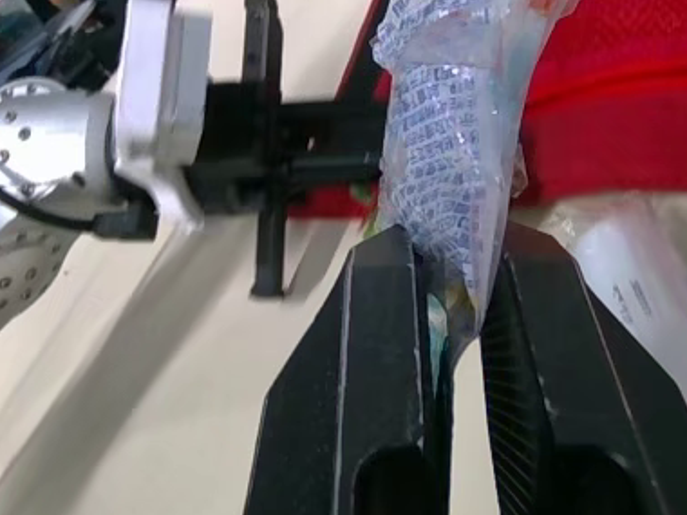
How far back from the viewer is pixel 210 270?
361mm

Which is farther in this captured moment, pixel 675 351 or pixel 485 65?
pixel 675 351

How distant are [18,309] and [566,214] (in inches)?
9.72

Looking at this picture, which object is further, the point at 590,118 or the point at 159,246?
the point at 159,246

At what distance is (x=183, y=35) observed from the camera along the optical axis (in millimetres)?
240

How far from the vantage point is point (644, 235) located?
0.194 m

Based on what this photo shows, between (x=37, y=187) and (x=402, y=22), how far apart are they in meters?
0.226

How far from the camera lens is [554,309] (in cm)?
7.1

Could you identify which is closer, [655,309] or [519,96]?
[519,96]

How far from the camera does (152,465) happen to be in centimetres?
31.1

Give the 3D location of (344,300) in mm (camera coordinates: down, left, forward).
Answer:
(4, 0, 75)

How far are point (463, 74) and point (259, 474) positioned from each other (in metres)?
0.052

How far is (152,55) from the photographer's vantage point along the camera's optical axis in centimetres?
23.2

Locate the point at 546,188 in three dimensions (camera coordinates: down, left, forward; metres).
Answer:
(-0.024, -0.070, 0.239)

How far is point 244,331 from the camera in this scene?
12.38 inches

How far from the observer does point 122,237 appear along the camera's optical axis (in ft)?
1.003

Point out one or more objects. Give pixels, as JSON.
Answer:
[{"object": "clear printed packet", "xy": [479, 46]}]
